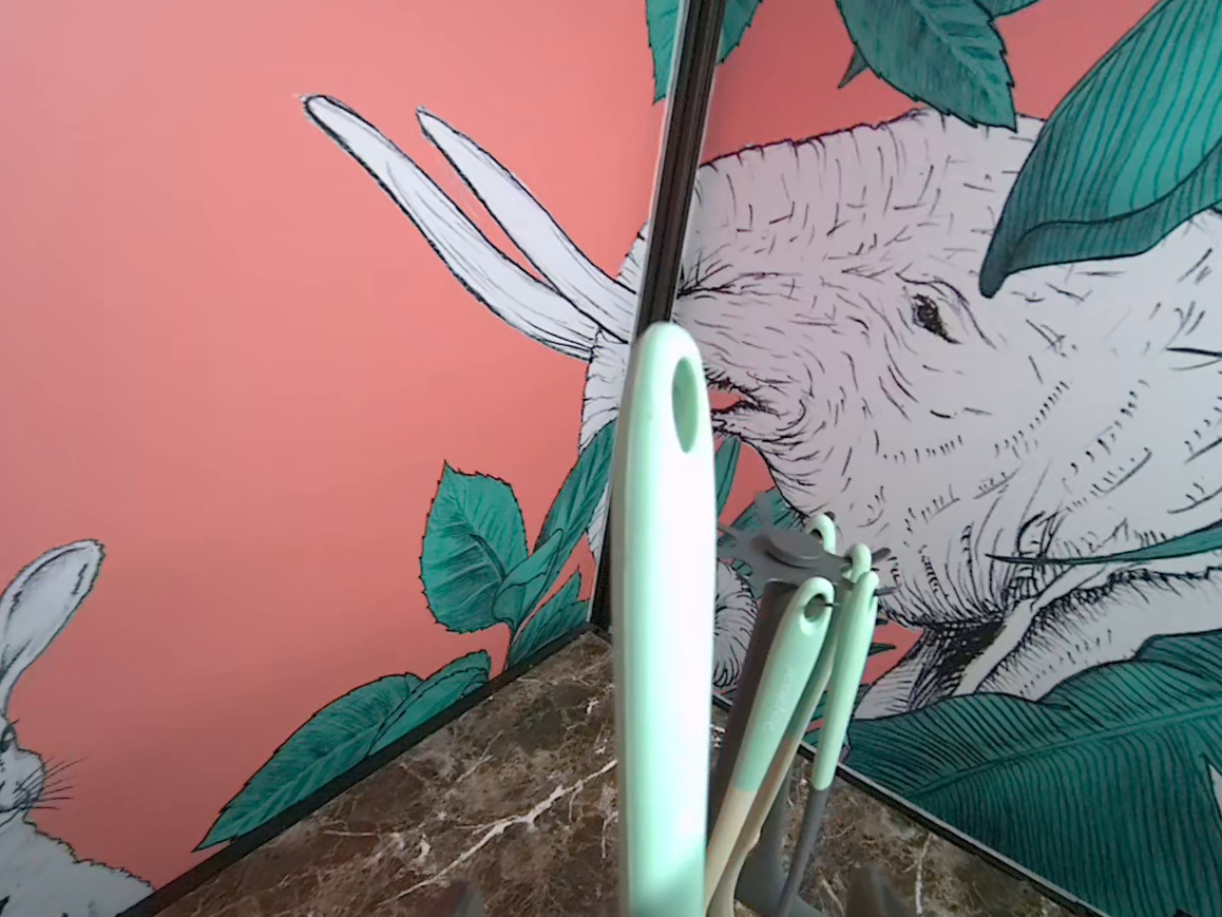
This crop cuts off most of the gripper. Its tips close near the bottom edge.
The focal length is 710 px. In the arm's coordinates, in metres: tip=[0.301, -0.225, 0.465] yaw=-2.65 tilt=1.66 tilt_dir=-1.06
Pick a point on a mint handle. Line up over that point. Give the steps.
Mint handle: pixel (659, 664)
Spot straight below the gripper: below the picture
Gap right in the picture: about -0.006 m
Gap up in the picture: about -0.016 m, after correcting for the viewing angle (in raw pixels, the point is above the landing spot)
Picture right, in the arm's axes = (cos(yaw), sin(yaw)) = (cos(-2.65), sin(-2.65)) = (-0.882, -0.472)
Picture up, in the arm's axes = (-sin(yaw), cos(yaw)) = (0.472, -0.882)
Move = gap right * picture right + gap up * picture up = -0.006 * (-0.882, -0.472) + (-0.016) * (0.472, -0.882) = (-0.002, 0.017) m
Target = tip + move = (0.301, -0.225) + (-0.002, 0.017) = (0.299, -0.208) m
Length of the move = sqrt((-0.002)^2 + 0.017^2) = 0.017 m
Lined up before the move (within 0.02 m)? 0.017 < 0.02, so yes
